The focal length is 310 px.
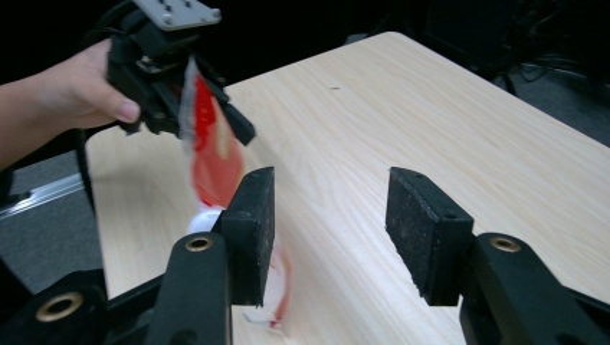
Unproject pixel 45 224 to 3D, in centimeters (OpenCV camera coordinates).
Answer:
(-90.4, 18.5, 108.1)

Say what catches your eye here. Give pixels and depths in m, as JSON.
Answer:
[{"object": "pouch", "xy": [212, 157], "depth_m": 0.172}]

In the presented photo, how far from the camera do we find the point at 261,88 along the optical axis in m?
0.524

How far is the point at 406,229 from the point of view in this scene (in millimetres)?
87

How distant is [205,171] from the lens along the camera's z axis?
0.162 m

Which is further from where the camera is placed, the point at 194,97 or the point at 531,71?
the point at 531,71

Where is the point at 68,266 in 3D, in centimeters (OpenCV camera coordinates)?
(-74.7, 29.9, 98.0)

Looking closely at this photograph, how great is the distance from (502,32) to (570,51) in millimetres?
430

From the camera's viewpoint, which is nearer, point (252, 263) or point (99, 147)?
point (252, 263)

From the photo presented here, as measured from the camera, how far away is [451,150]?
412mm

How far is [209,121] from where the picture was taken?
0.580 feet

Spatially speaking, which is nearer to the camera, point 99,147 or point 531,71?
point 99,147

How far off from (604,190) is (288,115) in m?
0.403

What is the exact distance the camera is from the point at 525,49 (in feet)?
4.977

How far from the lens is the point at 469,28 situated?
1.365 m

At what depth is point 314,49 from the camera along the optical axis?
1.296 metres

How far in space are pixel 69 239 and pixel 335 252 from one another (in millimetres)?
1096

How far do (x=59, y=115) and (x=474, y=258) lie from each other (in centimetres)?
35.1
